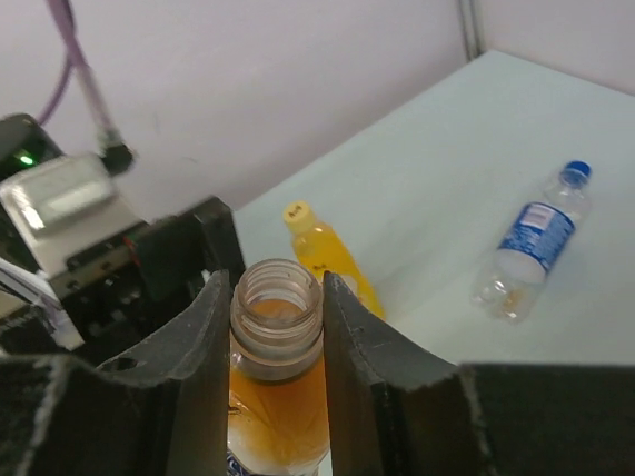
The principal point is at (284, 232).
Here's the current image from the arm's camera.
(1) Using a camera-centered coordinate system with x right, y down, z forward, where is the yellow bottle, in cm?
Solution: 3.7, 2.0, 45.6
